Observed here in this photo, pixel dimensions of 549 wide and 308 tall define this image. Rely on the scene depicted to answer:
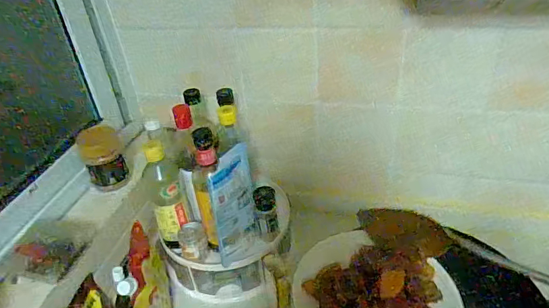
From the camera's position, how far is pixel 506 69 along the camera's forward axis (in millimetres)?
741

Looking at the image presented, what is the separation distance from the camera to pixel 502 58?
733 millimetres

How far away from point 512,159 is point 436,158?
13.8 cm

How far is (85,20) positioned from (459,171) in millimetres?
775

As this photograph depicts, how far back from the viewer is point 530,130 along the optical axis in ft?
2.577

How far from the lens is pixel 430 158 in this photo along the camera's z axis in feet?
2.751

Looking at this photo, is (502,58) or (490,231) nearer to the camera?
(502,58)

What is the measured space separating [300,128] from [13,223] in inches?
20.66

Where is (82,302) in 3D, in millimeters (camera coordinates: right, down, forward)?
(-305, 236, 654)

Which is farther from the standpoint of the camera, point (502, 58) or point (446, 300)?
point (502, 58)

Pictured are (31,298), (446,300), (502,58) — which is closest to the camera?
(446,300)

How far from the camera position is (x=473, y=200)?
2.797ft

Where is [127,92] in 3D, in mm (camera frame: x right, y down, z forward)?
(-311, -131, 867)

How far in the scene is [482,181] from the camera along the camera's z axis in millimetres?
838

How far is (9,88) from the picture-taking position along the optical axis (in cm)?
64.0

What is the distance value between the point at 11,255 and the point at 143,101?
1.346 ft

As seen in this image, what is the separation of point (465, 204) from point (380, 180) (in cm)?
17.6

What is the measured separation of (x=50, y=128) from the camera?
2.321ft

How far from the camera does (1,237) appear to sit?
23.45 inches

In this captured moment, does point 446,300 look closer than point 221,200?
Yes

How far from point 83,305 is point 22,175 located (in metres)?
0.229

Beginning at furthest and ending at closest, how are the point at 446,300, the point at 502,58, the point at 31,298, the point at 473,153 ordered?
the point at 473,153, the point at 502,58, the point at 31,298, the point at 446,300

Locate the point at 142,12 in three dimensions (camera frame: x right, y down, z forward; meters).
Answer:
(-0.256, -0.275, 0.793)
